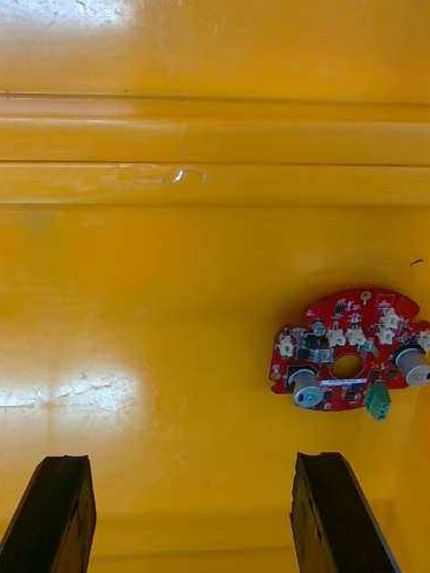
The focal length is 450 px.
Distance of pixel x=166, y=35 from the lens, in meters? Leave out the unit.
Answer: 0.194
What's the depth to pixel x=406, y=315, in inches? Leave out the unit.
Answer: 10.0
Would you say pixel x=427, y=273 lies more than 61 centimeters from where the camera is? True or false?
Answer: False.
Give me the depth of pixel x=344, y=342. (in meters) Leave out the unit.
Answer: 0.255
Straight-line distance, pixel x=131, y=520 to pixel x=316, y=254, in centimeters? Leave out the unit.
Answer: 22.1
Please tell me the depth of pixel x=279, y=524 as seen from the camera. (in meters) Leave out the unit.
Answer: 0.332
